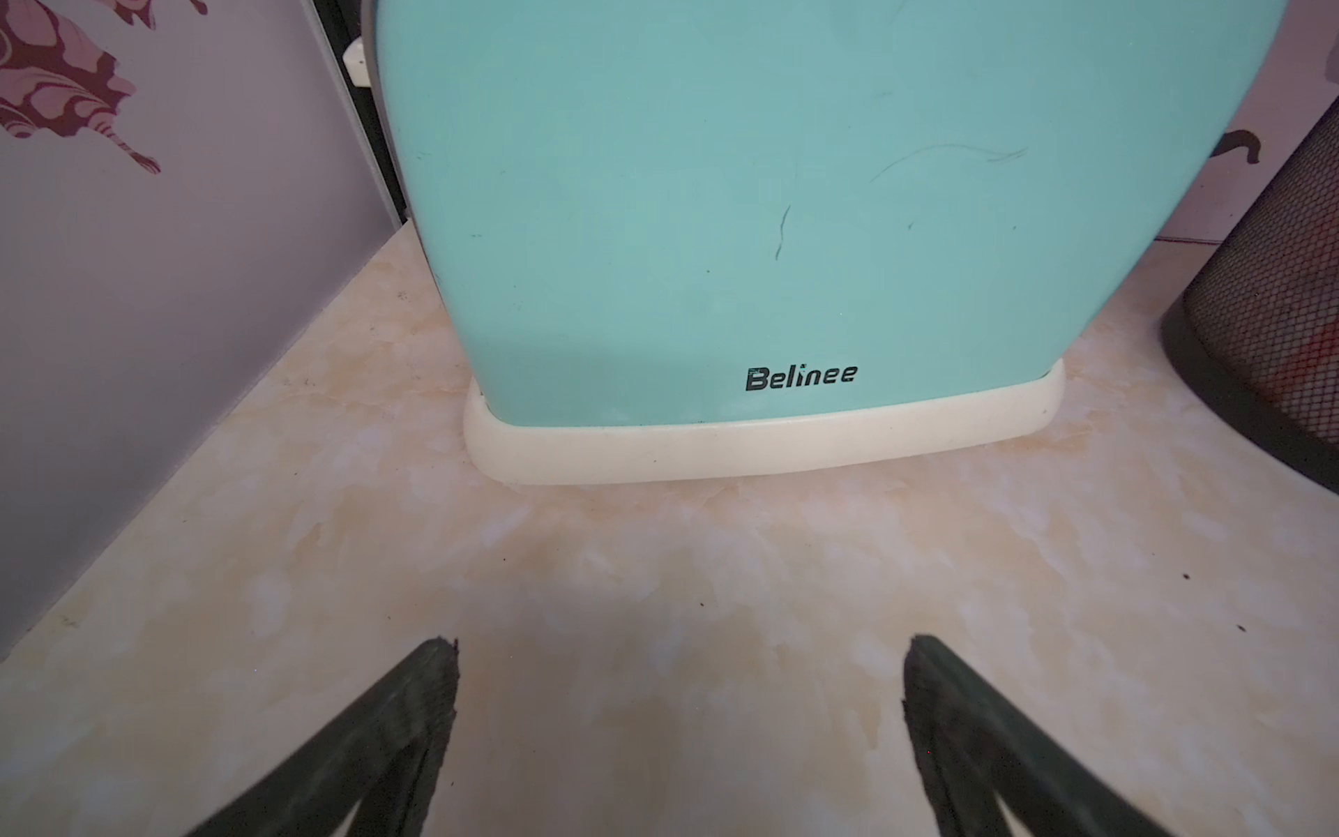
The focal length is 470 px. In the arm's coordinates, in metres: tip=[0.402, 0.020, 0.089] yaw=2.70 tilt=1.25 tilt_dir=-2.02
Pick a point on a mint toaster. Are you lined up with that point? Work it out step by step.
Mint toaster: at (723, 217)
Spot straight below the gripper: (668, 750)
Offset right in the picture ≈ 0.012 m
Offset up in the picture ≈ 0.095 m
Picture right, in the arm's axes = (cos(yaw), sin(yaw)) = (cos(2.70), sin(2.70)) = (-0.904, 0.427)
Picture up, in the arm's axes = (-sin(yaw), cos(yaw)) = (-0.427, -0.904)
Move = offset right × picture right + offset up × picture up = 0.012 × (-0.904, 0.427) + 0.095 × (-0.427, -0.904) = (-0.051, -0.081) m
Goal = tip + move = (0.402, 0.020) + (-0.051, -0.081) = (0.351, -0.061) m
Distance to move = √((-0.051)² + (-0.081)²) = 0.096 m
Lined up (within 0.02 m)? 0.096 ≥ 0.02, so no
